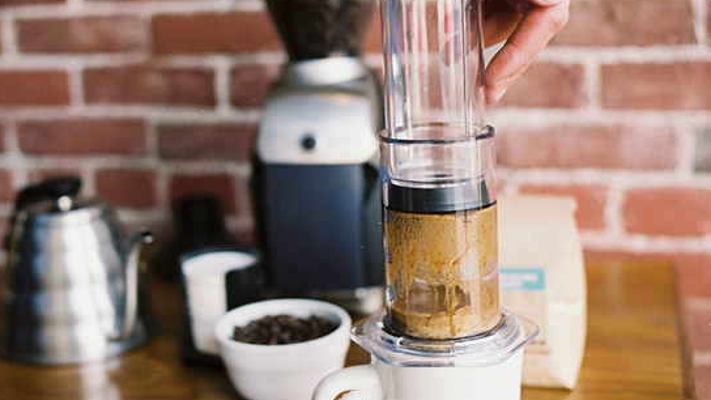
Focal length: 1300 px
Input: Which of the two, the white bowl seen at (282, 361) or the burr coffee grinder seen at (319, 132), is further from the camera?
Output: The burr coffee grinder
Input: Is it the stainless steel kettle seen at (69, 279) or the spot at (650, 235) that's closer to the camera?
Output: The stainless steel kettle seen at (69, 279)
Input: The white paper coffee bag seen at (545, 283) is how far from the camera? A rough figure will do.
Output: 1.07 meters
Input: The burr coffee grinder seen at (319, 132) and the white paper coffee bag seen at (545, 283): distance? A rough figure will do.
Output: 0.26 meters
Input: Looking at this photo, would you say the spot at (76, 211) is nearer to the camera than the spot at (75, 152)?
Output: Yes
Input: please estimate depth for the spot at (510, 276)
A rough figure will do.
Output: 1.08 meters
